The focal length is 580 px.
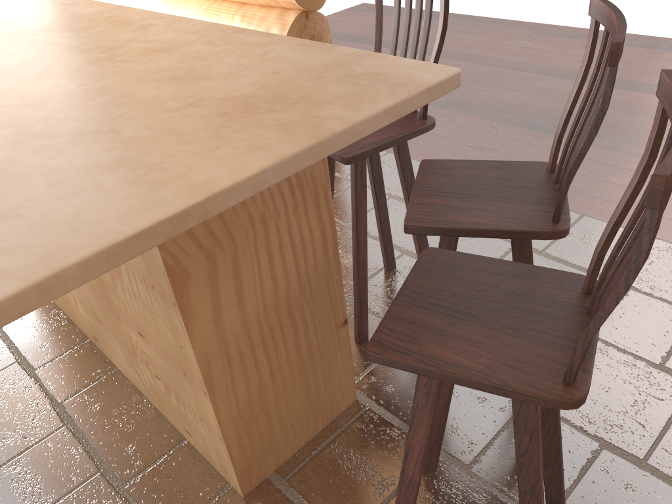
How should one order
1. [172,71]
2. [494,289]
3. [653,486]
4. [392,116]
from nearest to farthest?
[392,116] < [494,289] < [172,71] < [653,486]

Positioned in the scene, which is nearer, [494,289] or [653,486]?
[494,289]

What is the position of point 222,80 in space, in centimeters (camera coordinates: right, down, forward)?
(-28, -42, 143)

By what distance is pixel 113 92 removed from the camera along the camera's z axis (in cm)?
145

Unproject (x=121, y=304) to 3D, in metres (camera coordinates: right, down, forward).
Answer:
(-0.69, 0.17, 1.86)

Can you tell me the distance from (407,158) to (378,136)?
20 centimetres

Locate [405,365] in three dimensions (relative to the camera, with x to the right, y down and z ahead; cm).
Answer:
(14, 23, 115)

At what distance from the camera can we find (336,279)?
1832 millimetres

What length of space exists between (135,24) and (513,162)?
1.38m

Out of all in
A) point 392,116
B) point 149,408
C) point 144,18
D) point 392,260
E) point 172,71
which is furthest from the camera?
point 392,260

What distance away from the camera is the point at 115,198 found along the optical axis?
3.20ft

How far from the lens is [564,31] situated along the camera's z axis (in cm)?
558

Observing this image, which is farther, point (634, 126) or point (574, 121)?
point (634, 126)

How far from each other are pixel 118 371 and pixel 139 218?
1726 millimetres

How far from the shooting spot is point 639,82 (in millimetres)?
4366

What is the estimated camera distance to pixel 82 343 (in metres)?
2.60

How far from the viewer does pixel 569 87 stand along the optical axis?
4426 mm

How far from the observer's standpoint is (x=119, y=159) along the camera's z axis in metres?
1.11

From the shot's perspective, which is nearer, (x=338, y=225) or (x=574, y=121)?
(x=574, y=121)

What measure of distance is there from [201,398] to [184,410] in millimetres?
283

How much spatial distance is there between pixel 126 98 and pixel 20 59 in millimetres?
679

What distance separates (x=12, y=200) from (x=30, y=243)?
18 cm

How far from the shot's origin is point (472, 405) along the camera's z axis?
2098 millimetres
